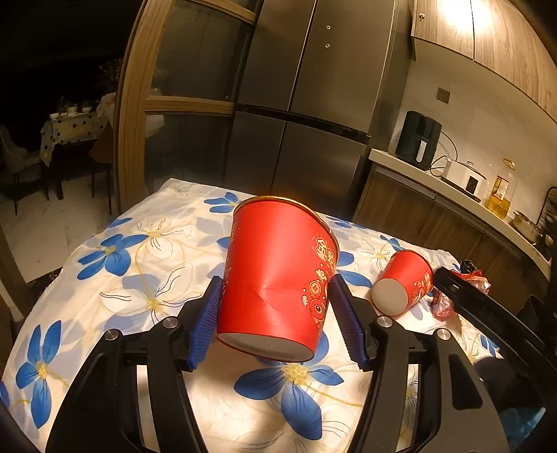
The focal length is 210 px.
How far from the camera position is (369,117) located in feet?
2.187

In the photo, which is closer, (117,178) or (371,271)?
(371,271)

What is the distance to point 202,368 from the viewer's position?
129 mm

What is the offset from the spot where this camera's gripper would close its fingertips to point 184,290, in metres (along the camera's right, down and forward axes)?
(-0.091, 0.026, 0.061)

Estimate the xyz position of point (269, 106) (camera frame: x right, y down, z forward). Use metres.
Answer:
(-0.036, -0.566, 0.889)

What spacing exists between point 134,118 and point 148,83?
0.531ft

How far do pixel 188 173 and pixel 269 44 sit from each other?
32.85 inches

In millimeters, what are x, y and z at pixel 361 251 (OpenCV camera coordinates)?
(142, 39, 341)

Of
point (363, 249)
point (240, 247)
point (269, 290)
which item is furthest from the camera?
point (363, 249)

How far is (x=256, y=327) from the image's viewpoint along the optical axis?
0.266 feet

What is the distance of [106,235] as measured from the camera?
0.243 metres

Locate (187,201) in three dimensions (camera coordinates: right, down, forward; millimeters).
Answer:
(-158, -46, 355)

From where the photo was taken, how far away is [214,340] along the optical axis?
0.507ft

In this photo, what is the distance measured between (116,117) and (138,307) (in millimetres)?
873

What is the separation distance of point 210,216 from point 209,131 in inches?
37.98

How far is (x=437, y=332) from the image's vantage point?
6.1cm

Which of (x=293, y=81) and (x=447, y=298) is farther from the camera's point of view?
(x=293, y=81)

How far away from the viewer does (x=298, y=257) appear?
0.353 ft

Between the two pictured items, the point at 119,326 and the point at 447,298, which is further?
the point at 447,298

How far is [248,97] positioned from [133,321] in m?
1.093

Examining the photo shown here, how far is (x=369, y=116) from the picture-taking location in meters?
0.663

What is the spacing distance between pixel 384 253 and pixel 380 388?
351 millimetres

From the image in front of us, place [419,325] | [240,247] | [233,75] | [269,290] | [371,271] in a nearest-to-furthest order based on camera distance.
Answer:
[269,290] → [240,247] → [419,325] → [371,271] → [233,75]

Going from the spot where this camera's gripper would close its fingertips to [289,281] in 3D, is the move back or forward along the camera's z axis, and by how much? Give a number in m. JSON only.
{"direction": "back", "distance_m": 0.034}

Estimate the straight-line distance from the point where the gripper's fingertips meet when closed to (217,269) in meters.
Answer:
0.121

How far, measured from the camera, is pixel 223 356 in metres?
0.144

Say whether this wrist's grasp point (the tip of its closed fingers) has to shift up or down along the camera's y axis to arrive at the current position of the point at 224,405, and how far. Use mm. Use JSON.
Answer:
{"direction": "down", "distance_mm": 88}
